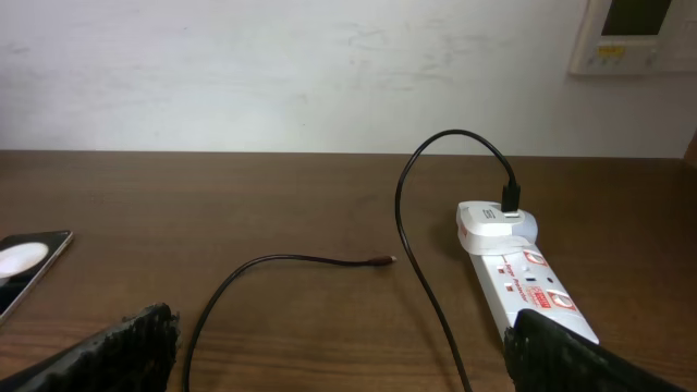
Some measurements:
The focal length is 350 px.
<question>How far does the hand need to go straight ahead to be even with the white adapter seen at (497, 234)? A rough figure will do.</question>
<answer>Looks like 22 cm.</answer>
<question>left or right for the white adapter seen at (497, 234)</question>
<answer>The answer is right.</answer>
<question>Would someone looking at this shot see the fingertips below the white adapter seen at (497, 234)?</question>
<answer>Yes.</answer>
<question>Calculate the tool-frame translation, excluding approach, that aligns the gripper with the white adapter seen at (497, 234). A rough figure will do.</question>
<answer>Move 14 cm to the right and 10 cm down.</answer>
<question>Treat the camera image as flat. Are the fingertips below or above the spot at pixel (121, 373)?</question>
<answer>The fingertips appear above the spot at pixel (121, 373) in the camera image.</answer>
